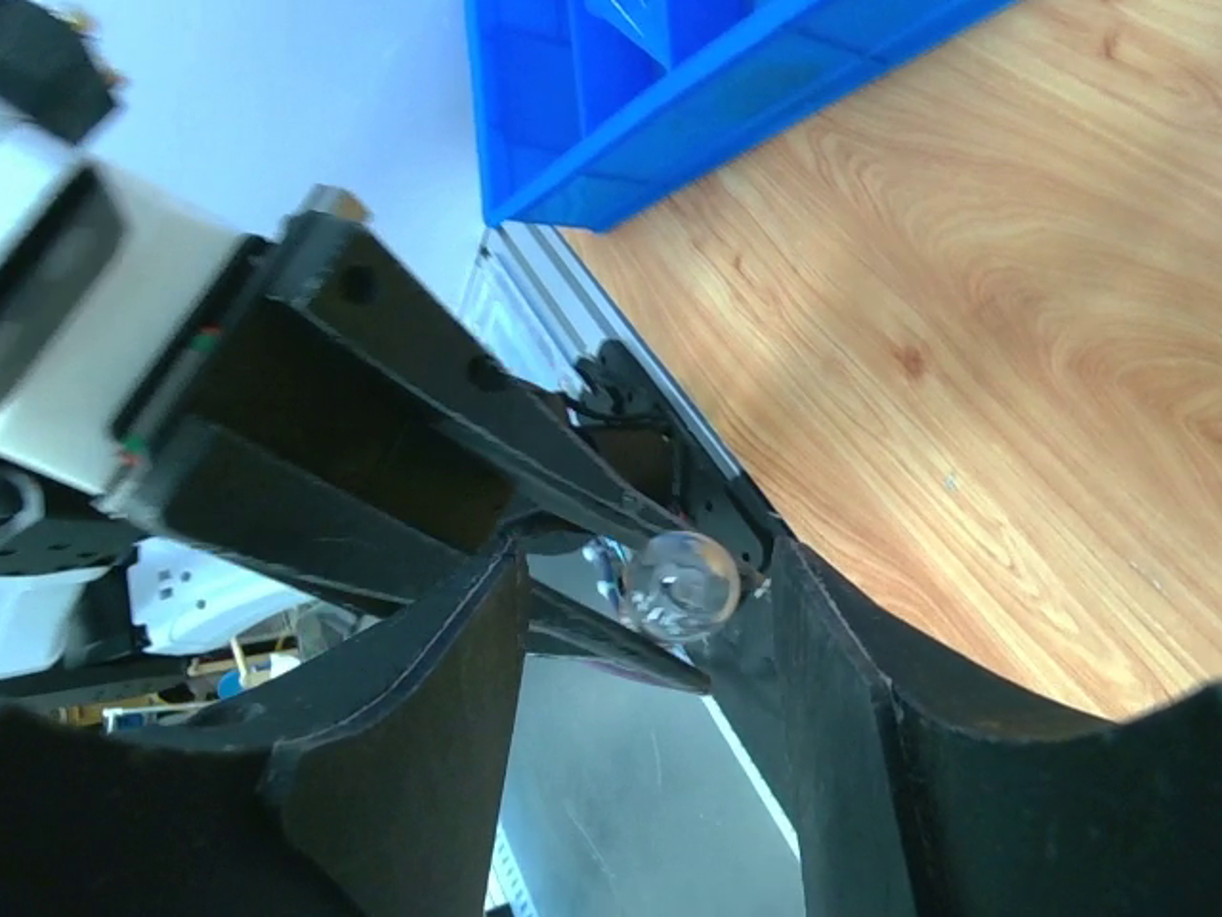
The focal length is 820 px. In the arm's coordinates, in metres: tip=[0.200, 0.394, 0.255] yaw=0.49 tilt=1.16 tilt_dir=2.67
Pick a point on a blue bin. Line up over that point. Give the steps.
Blue bin: pixel (581, 170)
Spot straight below the gripper: (1170, 489)
Offset right in the picture ≈ -0.256 m
Offset up in the picture ≈ 0.164 m
Picture right, in the arm's axes = (cos(yaw), sin(yaw)) = (cos(0.49), sin(0.49)) = (0.882, 0.471)
Picture up, in the arm's axes = (-sin(yaw), cos(yaw)) = (-0.471, 0.882)
Move = offset right · picture right + offset up · picture up = -0.256 · (0.882, 0.471) + 0.164 · (-0.471, 0.882) = (-0.303, 0.024) m
Target = tip + move = (0.200, 0.394) + (-0.303, 0.024) = (-0.103, 0.418) m
Length of the move = √((-0.303)² + 0.024²) = 0.304 m
Already lined up (within 0.02 m)? 0.304 ≥ 0.02, so no
